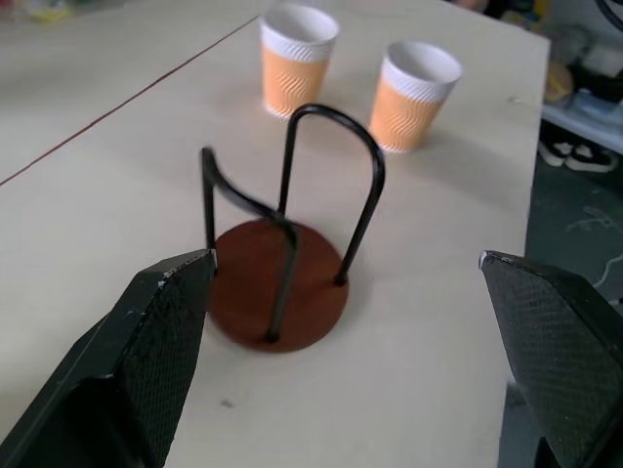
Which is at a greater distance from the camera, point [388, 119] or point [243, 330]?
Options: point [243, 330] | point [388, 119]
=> point [388, 119]
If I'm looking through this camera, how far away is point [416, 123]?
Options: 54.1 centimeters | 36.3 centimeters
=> 36.3 centimeters
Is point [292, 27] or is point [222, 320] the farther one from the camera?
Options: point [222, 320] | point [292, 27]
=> point [292, 27]
